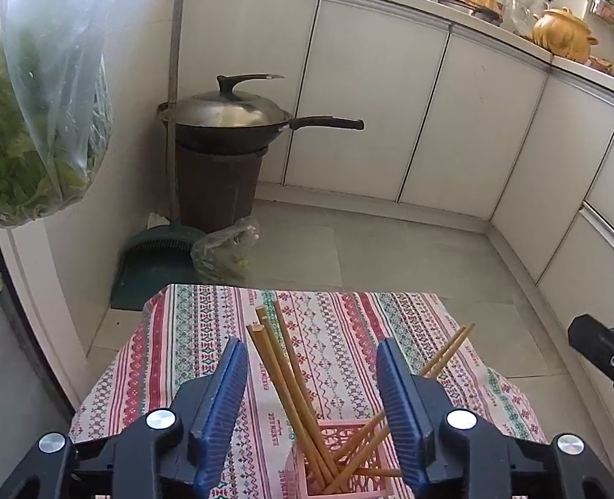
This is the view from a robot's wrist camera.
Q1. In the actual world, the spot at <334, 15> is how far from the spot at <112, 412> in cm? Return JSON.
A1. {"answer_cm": 105.5}

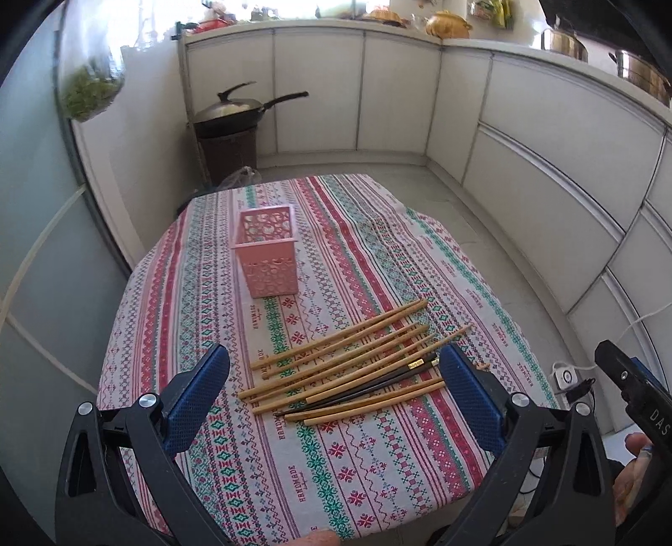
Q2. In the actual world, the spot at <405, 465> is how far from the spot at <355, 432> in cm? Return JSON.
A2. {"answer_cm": 6.5}

